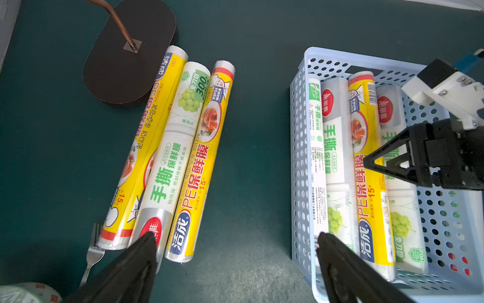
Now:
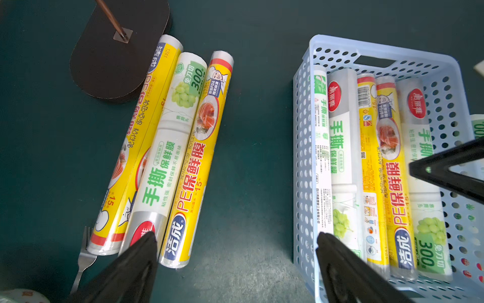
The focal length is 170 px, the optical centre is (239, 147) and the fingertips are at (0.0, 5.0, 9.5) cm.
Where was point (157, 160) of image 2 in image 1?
[164, 160]
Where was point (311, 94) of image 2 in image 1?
[307, 100]
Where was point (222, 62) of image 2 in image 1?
[224, 71]
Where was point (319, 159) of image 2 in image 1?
[314, 160]
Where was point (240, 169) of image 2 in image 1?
[241, 170]
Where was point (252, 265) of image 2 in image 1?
[253, 261]
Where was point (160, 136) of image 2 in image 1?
[167, 138]
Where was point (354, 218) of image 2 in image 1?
[347, 215]
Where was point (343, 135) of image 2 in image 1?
[336, 138]
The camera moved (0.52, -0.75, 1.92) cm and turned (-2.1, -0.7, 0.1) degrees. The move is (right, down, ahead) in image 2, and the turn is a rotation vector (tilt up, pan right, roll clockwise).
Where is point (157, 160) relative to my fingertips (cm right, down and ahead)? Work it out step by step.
In image 1: (164, 160)
Lens distortion: small
With the camera's turn undone = (164, 160) rotated by (2.1, 0.7, -0.1) degrees = (167, 154)
Disparity in x = 167 - 157 = 10 px
Pixels from centre = 167 - 239 = -72 px
Depth = (focal length · move right - pixels from centre · move ahead) / disparity = (170 · 0.52 - (-72) · 1.92) / 10 = (88.4 - (-138.24)) / 10 = 226.64 / 10 = 22.7 cm
Right of the camera = (x - centre x) · depth / focal length = (157 - 239) · 22.7 / 170 = -10.9 cm
Down from the camera = (y - centre y) · depth / focal length = (160 - 147) · 22.7 / 170 = 1.7 cm
From the fingertips = (right, down, depth) - fingertips = (-10.9, 1.7, 22.7) - (0.0, 5.0, 9.5) = (-10.9, -3.3, 13.2) cm
Would the fingertips close on that exact spot? no
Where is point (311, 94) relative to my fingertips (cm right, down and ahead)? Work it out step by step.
In image 1: (307, 100)
Lens distortion: small
With the camera's turn undone = (307, 100) rotated by (2.1, 0.7, -0.1) degrees = (310, 93)
Disparity in x = 310 - 311 = -1 px, too small to triangulate
Depth by eye ≈ 23.7 cm
Right of the camera ≈ 10.1 cm
Down from the camera ≈ -6.9 cm
From the fingertips = (right, down, depth) - fingertips = (10.1, -6.9, 23.7) - (0.0, 5.0, 9.5) = (10.1, -11.9, 14.2) cm
Would the fingertips close on that exact spot? no
